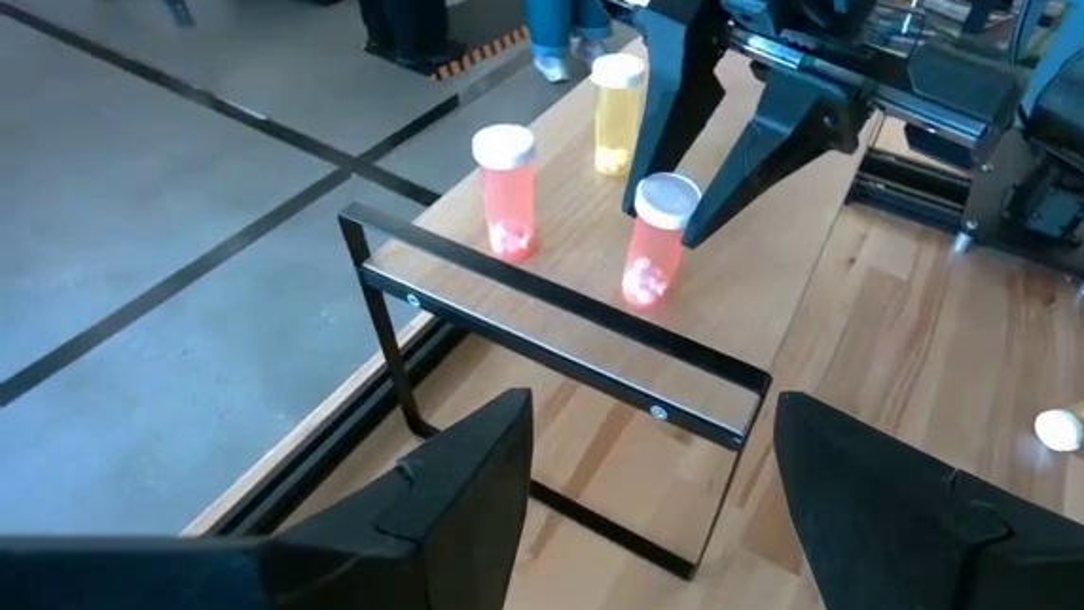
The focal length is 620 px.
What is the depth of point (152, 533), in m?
1.174
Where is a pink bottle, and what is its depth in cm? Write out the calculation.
Pixel: (503, 141)
Endpoints: (484, 193), (533, 193)
Span in pixels = 533 − 484 = 49 px
Actual span ≈ 2.2 cm
Depth = focal length × actual span / span in pixels = 620 × 2.2 / 49 = 27.8 cm
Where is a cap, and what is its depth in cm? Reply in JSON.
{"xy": [1058, 425], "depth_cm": 40.7}
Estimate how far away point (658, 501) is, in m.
0.379
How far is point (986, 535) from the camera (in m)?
0.060
